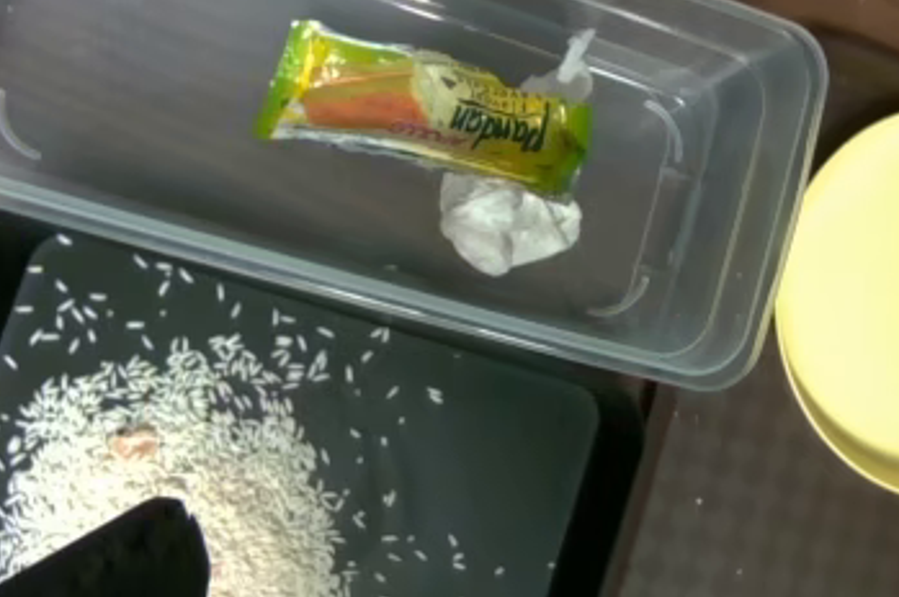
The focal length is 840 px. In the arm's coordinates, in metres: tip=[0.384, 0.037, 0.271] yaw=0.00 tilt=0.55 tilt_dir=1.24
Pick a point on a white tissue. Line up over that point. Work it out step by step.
White tissue: at (508, 227)
Going straight down, the gripper lands at: (431, 358)
Offset right in the image: about 0.028 m
Offset up in the image: about 0.056 m
Image right, in the arm's axes = (cos(yaw), sin(yaw)) = (cos(0.00), sin(0.00)) = (1.000, 0.000)
Image up, in the arm's axes = (-sin(yaw), cos(yaw)) = (0.000, 1.000)
Move = offset right * image right + offset up * image up = 0.028 * (1.000, 0.000) + 0.056 * (0.000, 1.000) = (0.028, 0.056) m
Goal = tip + move = (0.384, 0.037) + (0.028, 0.056) = (0.412, 0.093) m
Distance to move = sqrt(0.028^2 + 0.056^2) = 0.063 m
Already lined up (within 0.02 m)? 0.063 >= 0.02, so no
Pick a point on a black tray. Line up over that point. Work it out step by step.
Black tray: at (519, 461)
Going straight down, the gripper lands at: (431, 358)
Offset right in the image: about 0.039 m
Offset up in the image: about -0.046 m
Image right, in the arm's axes = (cos(yaw), sin(yaw)) = (cos(0.00), sin(0.00)) = (1.000, 0.000)
Image up, in the arm's axes = (-sin(yaw), cos(yaw)) = (0.000, 1.000)
Move = offset right * image right + offset up * image up = 0.039 * (1.000, 0.000) + (-0.046) * (0.000, 1.000) = (0.039, -0.046) m
Goal = tip + move = (0.384, 0.037) + (0.039, -0.046) = (0.423, -0.009) m
Distance to move = sqrt(0.039^2 + (-0.046)^2) = 0.060 m
Already lined up (within 0.02 m)? 0.060 >= 0.02, so no
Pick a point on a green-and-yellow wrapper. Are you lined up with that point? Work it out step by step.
Green-and-yellow wrapper: at (364, 96)
Going straight down, the gripper lands at: (431, 358)
Offset right in the image: about -0.031 m
Offset up in the image: about 0.108 m
Image right, in the arm's axes = (cos(yaw), sin(yaw)) = (cos(0.00), sin(0.00)) = (1.000, 0.000)
Image up, in the arm's axes = (-sin(yaw), cos(yaw)) = (0.000, 1.000)
Move = offset right * image right + offset up * image up = -0.031 * (1.000, 0.000) + 0.108 * (0.000, 1.000) = (-0.031, 0.108) m
Goal = tip + move = (0.384, 0.037) + (-0.031, 0.108) = (0.353, 0.145) m
Distance to move = sqrt((-0.031)^2 + 0.108^2) = 0.112 m
Lined up (within 0.02 m)? 0.112 >= 0.02, so no
